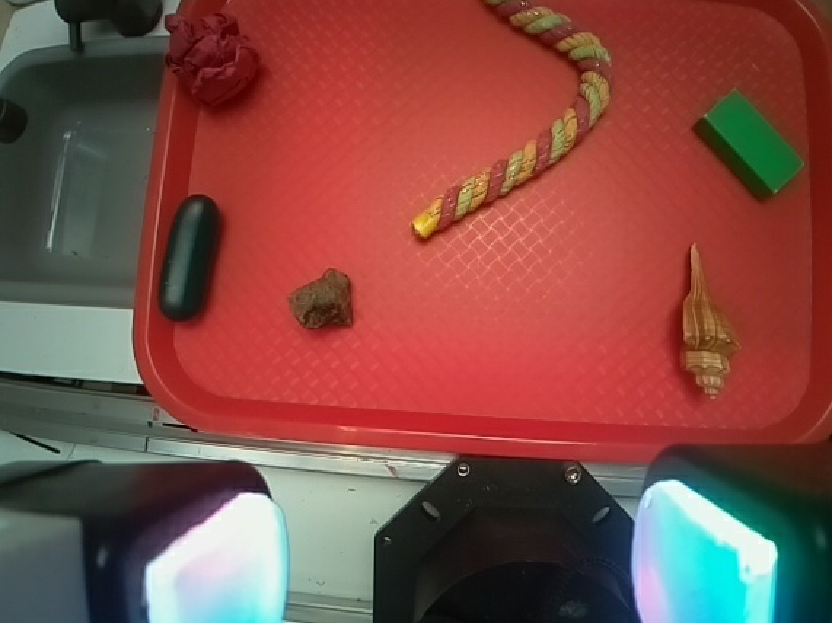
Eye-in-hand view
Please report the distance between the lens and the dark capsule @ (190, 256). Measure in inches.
10.4 in
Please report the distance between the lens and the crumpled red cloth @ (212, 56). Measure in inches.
10.2 in
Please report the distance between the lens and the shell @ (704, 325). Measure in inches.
10.0 in
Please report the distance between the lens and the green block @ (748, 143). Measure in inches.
10.5 in
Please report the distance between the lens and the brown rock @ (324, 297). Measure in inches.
9.9 in
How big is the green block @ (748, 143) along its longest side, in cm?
6.2 cm
